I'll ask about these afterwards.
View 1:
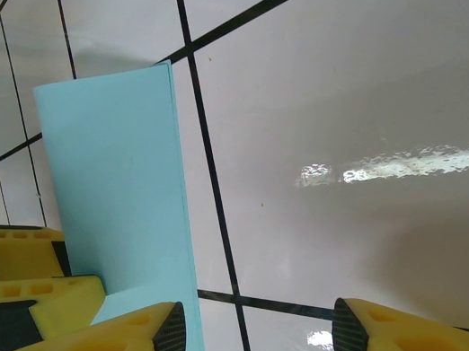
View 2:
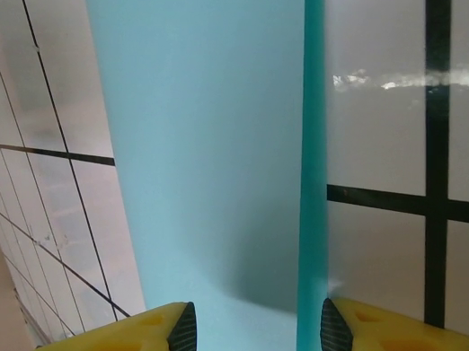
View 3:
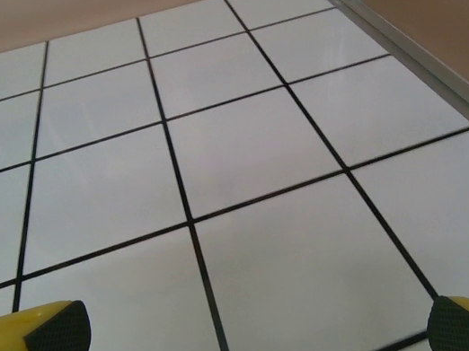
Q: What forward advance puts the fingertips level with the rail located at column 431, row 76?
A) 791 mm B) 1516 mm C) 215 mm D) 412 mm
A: C
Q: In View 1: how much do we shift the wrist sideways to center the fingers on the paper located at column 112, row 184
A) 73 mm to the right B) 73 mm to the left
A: B
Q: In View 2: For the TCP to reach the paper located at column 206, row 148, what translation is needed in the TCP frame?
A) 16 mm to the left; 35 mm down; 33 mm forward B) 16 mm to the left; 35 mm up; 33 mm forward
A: B
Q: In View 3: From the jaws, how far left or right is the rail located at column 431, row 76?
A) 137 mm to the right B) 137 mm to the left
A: A
